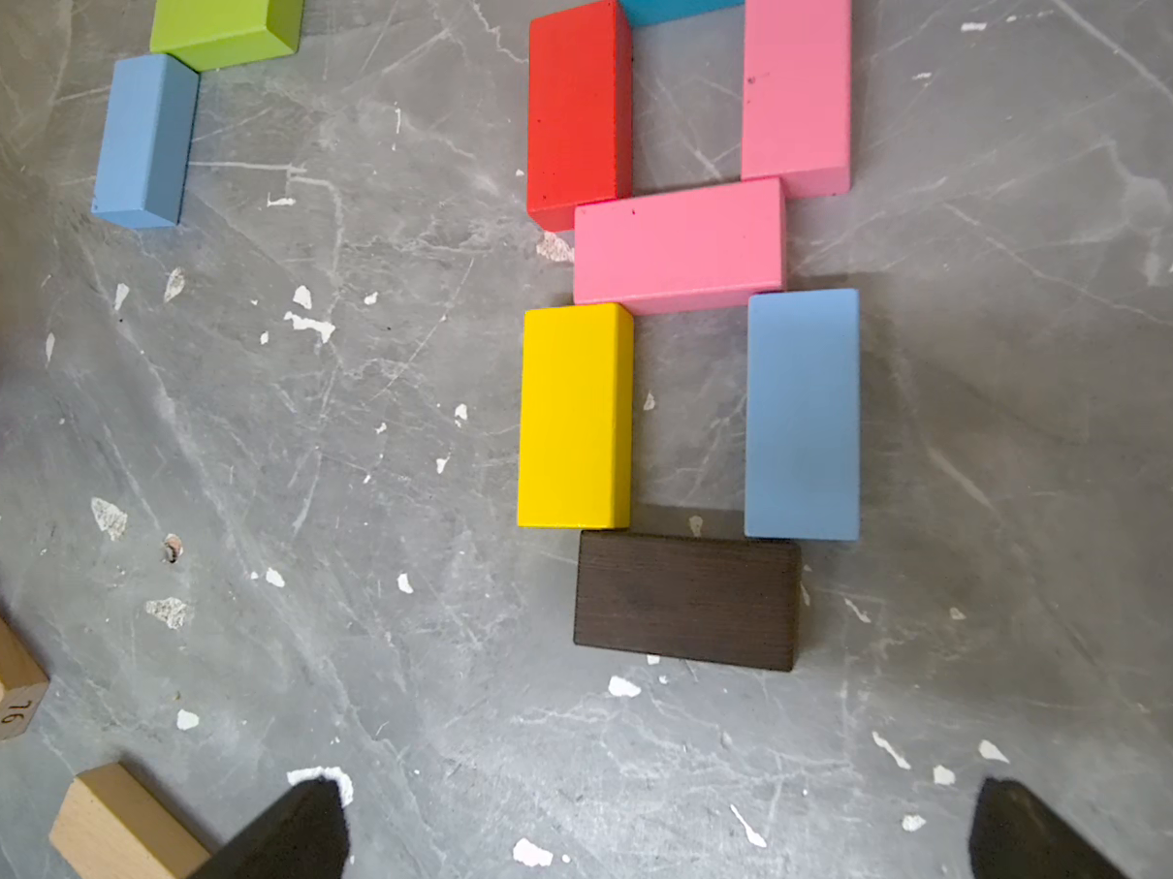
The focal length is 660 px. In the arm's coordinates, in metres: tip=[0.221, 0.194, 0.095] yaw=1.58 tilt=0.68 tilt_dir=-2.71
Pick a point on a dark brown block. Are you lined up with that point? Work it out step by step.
Dark brown block: pixel (685, 601)
Going straight down, the gripper lands at: (747, 693)
Offset right in the picture ~ -0.014 m
Offset up in the picture ~ 0.023 m
Picture right, in the arm's axes = (cos(yaw), sin(yaw)) = (cos(1.58), sin(1.58)) = (-0.009, 1.000)
Picture up, in the arm's axes = (-sin(yaw), cos(yaw)) = (-1.000, -0.009)
Move = offset right * picture right + offset up * picture up = -0.014 * (-0.009, 1.000) + 0.023 * (-1.000, -0.009) = (-0.023, -0.014) m
Target = tip + move = (0.221, 0.194) + (-0.023, -0.014) = (0.198, 0.180) m
Distance to move = sqrt((-0.023)**2 + (-0.014)**2) = 0.027 m
Lined up (within 0.02 m)? 0.027 >= 0.02, so no
